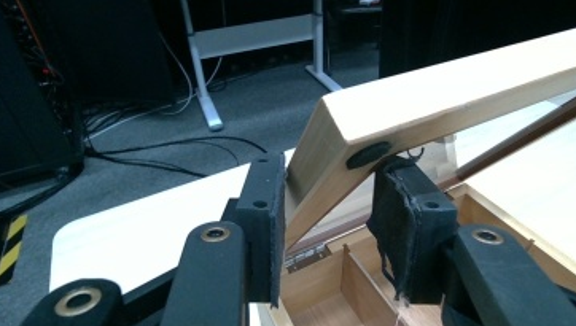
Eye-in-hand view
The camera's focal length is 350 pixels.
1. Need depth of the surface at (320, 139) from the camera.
Its depth is about 0.09 m.
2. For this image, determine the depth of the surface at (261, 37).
The surface at (261, 37) sits about 2.05 m away.
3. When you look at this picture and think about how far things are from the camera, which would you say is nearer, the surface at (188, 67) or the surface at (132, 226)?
The closer one is the surface at (132, 226).
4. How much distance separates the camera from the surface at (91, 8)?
1.60 m, roughly.
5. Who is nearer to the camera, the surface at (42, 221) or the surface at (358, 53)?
The surface at (42, 221) is closer.
